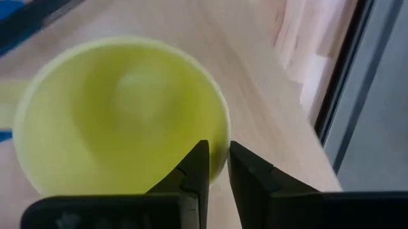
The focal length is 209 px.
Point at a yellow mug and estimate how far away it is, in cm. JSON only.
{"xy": [121, 114], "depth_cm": 13.7}
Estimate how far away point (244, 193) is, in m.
0.08
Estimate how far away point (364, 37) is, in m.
0.36
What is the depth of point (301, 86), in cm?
37.8
